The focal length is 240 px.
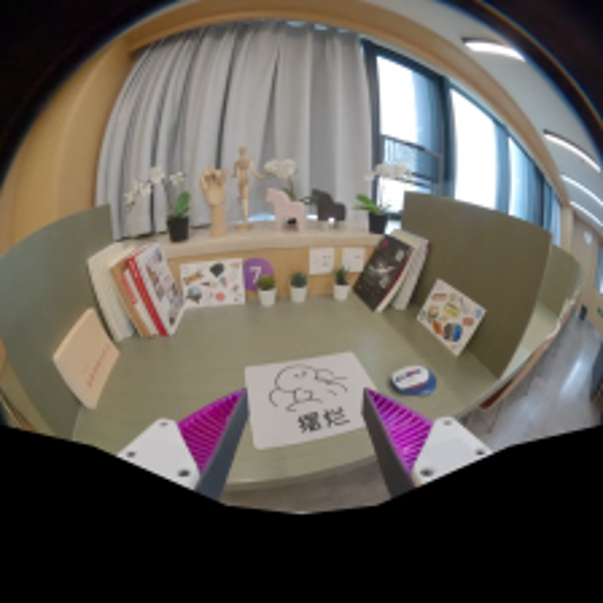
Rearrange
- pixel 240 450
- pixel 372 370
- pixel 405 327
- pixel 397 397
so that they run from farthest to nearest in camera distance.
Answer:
pixel 405 327 > pixel 372 370 > pixel 397 397 > pixel 240 450

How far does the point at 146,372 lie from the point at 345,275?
2.196 ft

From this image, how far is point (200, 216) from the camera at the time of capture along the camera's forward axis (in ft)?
3.000

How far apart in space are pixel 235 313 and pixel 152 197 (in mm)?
670

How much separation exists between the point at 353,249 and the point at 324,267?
12.6cm

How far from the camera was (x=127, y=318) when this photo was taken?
0.551m

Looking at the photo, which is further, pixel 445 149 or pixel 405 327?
pixel 445 149

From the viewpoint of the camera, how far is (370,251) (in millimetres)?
821

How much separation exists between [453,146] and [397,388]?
66.75 inches

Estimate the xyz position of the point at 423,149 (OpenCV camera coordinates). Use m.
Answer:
(0.847, -1.052, 1.212)

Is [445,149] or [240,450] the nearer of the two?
[240,450]

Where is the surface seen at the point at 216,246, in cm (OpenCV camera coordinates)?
(-26.7, -17.0, 69.2)

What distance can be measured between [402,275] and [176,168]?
1085mm

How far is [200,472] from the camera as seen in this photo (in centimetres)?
6.4

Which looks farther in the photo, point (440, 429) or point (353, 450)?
point (353, 450)

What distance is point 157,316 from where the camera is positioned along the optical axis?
553mm

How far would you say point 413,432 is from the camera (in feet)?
0.296

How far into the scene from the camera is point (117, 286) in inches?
18.94

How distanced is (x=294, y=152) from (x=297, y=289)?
0.671 metres

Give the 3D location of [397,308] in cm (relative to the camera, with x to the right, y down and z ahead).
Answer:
(31.8, 2.5, 74.7)

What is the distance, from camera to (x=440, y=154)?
120.8 centimetres

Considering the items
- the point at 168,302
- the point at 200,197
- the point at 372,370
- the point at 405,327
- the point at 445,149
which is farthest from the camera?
the point at 445,149

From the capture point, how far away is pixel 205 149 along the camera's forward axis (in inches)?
30.59
